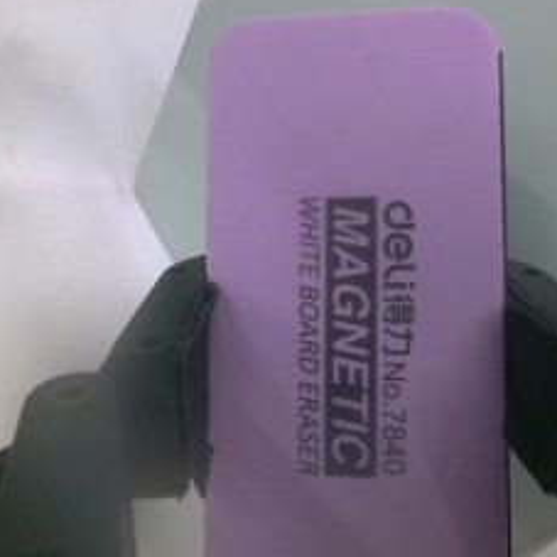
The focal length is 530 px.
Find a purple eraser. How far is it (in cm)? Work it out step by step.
Pixel: (357, 212)
Edge pixels: (217, 282), (501, 282)
Apparent size = 501 - 217 = 284 px
Real size ~ 4.3 cm
Distance from the camera = focal length * real size / apparent size = 530 * 4.3 / 284 = 8.0 cm
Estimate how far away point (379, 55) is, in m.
0.083
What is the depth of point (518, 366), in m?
0.077
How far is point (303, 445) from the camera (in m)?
0.081
